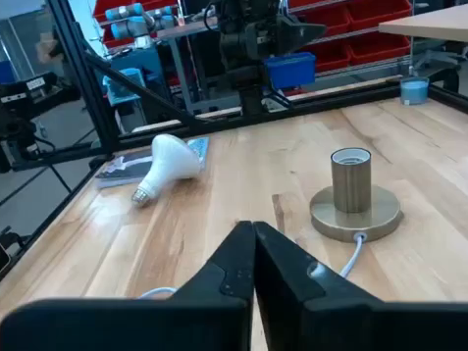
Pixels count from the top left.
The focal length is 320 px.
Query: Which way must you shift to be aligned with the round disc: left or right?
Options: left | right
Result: right
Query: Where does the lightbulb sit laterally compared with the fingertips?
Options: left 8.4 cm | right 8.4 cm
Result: left 8.4 cm
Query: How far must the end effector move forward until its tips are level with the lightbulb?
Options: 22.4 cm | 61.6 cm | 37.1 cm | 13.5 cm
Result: 37.1 cm
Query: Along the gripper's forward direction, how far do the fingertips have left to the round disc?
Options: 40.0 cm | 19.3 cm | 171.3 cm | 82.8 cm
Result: 19.3 cm
